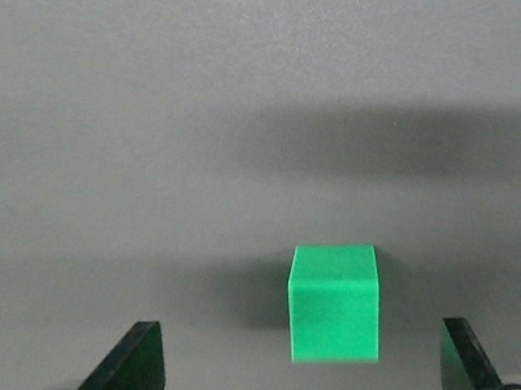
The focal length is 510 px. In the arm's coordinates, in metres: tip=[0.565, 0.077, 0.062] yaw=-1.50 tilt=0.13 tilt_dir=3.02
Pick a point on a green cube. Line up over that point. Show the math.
Green cube: at (333, 283)
Going straight down, the gripper lands at: (310, 310)
Gap right in the image: about 0.009 m
Gap up in the image: about 0.010 m
Image right, in the arm's axes = (cos(yaw), sin(yaw)) = (cos(-1.50), sin(-1.50)) = (0.071, -0.997)
Image up, in the arm's axes = (-sin(yaw), cos(yaw)) = (0.997, 0.071)
Move = gap right * image right + gap up * image up = 0.009 * (0.071, -0.997) + 0.010 * (0.997, 0.071) = (0.011, -0.008) m
New position = tip + move = (0.565, 0.077) + (0.011, -0.008) = (0.576, 0.069) m
Distance to move = sqrt(0.011^2 + (-0.008)^2) = 0.014 m
Lined up to begin with (within 0.02 m)? 0.014 < 0.02, so yes
